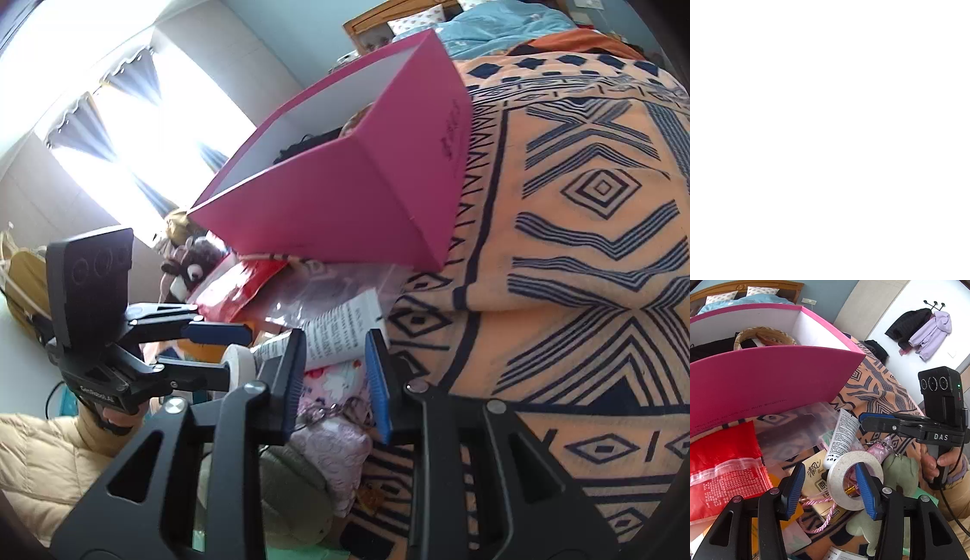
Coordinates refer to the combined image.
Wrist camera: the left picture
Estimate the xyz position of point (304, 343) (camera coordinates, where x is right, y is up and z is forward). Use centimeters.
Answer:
(-1.3, -3.1, 11.2)

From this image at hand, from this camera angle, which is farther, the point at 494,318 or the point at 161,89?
the point at 161,89

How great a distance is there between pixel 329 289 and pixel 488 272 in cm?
11.3

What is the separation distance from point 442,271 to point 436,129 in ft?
0.317

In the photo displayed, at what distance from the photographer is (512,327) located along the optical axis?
11.4 cm

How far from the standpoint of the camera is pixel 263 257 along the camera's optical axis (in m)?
0.287

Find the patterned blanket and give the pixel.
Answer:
[581, 258]

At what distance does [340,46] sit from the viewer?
1.762 metres

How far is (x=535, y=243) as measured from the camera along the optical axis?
0.408 ft

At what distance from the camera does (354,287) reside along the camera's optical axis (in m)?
0.182

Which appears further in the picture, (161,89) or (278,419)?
(161,89)

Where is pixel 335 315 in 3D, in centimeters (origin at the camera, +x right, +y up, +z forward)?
(0.1, -2.4, 14.7)

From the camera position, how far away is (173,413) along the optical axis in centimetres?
6.0

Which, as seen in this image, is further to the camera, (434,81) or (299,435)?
(434,81)

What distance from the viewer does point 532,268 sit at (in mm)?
113

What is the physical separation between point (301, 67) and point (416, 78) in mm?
2875

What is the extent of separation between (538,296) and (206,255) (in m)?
0.416

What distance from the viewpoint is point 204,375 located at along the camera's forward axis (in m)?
0.135
